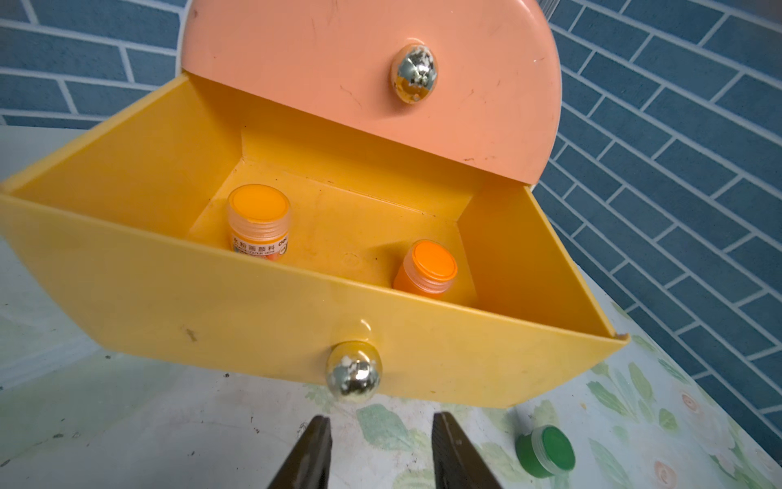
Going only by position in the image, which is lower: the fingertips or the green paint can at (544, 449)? The green paint can at (544, 449).
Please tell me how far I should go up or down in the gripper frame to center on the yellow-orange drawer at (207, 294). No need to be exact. Up by 4 cm.
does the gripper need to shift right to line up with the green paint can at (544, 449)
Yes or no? Yes.
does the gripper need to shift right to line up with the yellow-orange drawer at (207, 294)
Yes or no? No.
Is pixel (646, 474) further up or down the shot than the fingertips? Down.
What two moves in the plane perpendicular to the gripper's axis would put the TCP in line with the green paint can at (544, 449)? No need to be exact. Right by 14 cm, then down by 15 cm.
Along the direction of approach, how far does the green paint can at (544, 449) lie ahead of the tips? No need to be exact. 8 cm.
